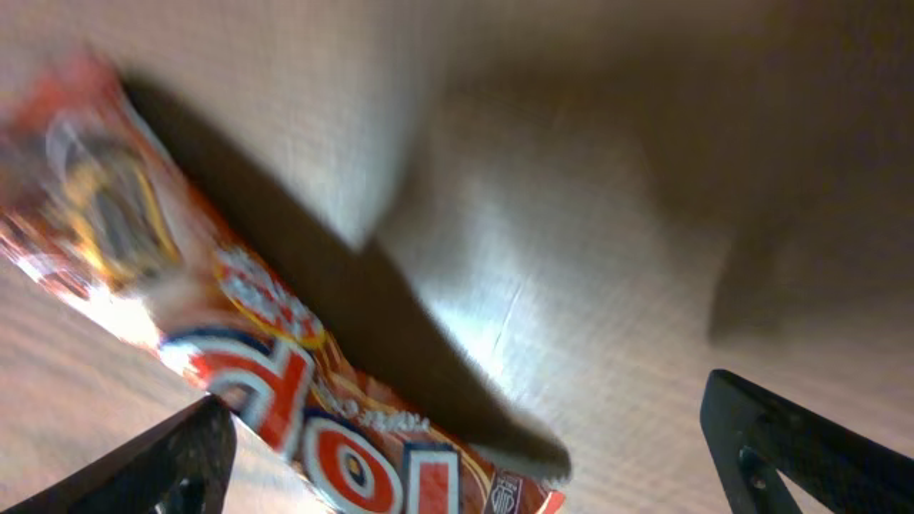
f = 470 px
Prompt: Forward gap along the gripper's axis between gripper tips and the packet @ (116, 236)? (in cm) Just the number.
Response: 2.5

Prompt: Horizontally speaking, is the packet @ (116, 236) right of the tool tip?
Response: No

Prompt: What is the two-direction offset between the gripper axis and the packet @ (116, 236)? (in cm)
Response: 7.7 left, 3.1 up

